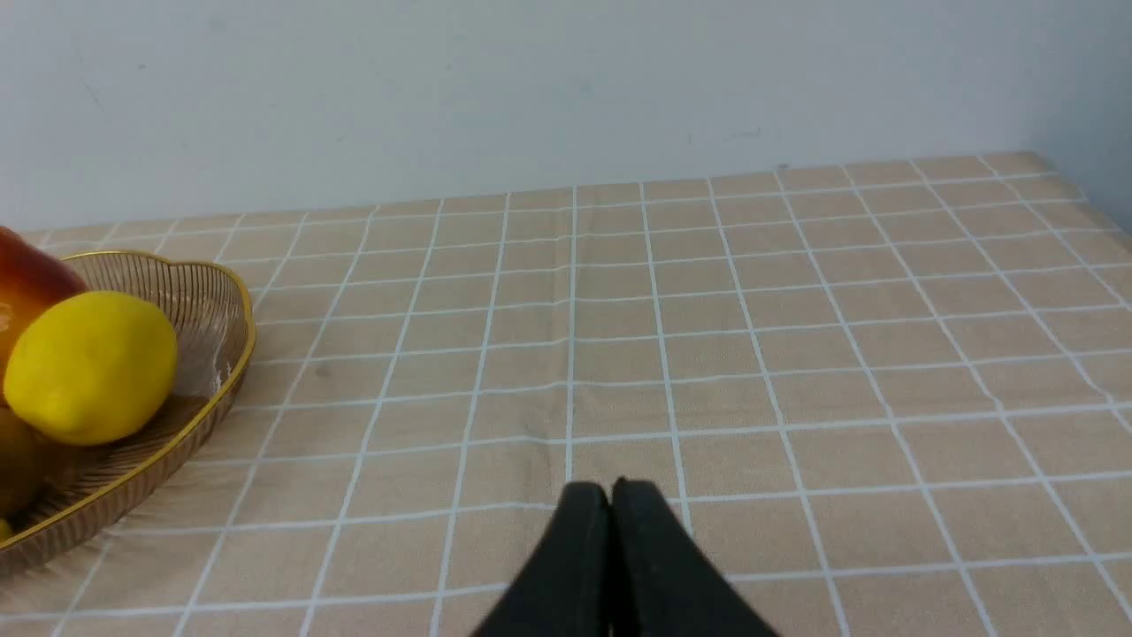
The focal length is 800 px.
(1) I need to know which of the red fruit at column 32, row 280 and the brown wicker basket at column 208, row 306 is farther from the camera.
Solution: The brown wicker basket is further away.
